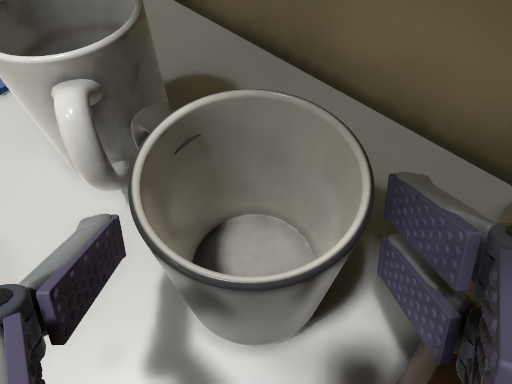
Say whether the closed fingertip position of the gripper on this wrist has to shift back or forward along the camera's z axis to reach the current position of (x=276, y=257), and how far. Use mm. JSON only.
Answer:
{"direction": "forward", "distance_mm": 60}

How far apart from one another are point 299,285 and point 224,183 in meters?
0.090

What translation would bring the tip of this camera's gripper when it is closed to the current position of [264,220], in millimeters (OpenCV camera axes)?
(6, -1, 73)

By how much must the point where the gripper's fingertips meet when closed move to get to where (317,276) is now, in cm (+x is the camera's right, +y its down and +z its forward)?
(1.8, 0.5, -3.5)

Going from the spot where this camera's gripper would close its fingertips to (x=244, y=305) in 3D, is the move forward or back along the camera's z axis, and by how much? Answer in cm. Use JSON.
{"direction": "back", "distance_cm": 2.6}

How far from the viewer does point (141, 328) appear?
0.576ft

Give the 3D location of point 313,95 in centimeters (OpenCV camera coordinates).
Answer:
(4.6, -7.7, 27.3)

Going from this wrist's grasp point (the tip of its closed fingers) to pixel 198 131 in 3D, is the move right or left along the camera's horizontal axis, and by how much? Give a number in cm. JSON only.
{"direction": "left", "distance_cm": 2.2}

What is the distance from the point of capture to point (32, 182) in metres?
0.227

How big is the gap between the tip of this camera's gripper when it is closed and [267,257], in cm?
6.3

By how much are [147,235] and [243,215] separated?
0.355 ft

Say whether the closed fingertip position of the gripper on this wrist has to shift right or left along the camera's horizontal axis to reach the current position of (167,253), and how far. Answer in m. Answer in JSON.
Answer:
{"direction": "left", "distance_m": 0.024}

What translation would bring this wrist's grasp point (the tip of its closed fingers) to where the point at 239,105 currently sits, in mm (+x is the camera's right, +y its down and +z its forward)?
(-6, -52, 7)

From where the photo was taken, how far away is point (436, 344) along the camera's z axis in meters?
0.100

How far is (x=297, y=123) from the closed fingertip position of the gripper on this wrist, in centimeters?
4.9

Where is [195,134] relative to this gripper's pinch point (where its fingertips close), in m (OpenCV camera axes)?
(-0.024, -0.041, 0.009)

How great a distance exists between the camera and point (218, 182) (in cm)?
17.1

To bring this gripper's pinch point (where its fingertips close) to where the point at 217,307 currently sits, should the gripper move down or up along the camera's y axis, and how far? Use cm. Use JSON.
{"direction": "down", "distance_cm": 2.0}

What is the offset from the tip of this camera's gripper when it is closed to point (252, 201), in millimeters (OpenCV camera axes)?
(-1, -12, 64)

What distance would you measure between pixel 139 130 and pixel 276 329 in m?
0.103
